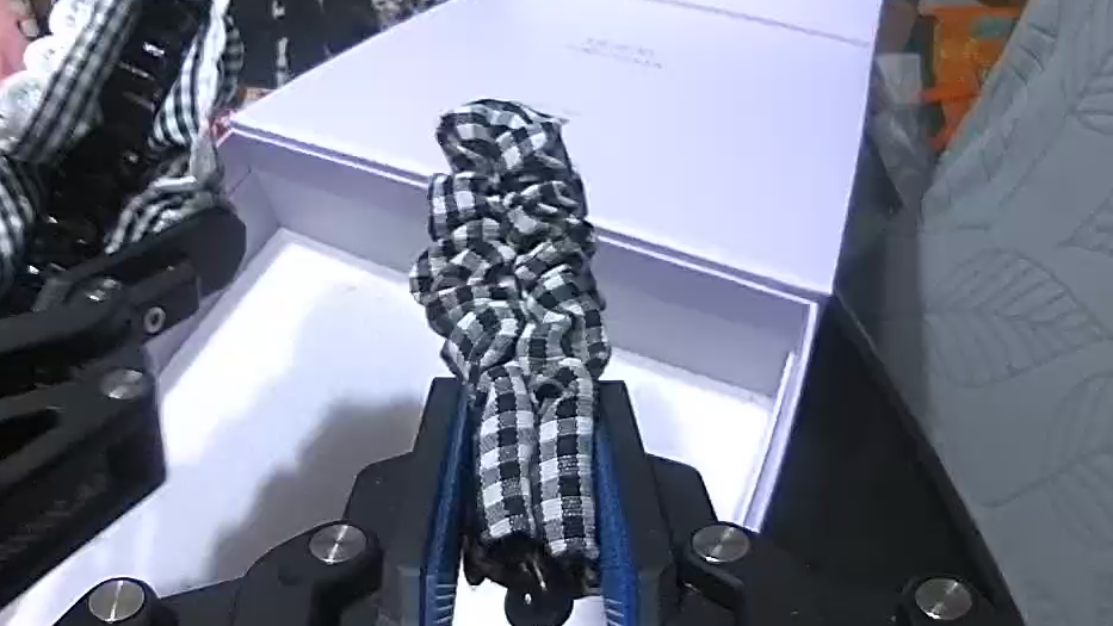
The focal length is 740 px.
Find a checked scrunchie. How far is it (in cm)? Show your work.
Position in the image: (514, 229)
Endpoints: (453, 374), (611, 351)
Size in the image = sqrt((611 - 453)**2 + (374 - 351)**2) = 160 px
True size ~ 2.6 cm
Distance from the camera = focal length * true size / size in the image = 740 * 2.6 / 160 = 12.0 cm
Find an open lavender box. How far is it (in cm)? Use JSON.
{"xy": [353, 348], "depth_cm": 25.6}
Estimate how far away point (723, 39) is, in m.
0.341
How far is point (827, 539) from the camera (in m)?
0.195
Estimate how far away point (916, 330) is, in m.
0.421
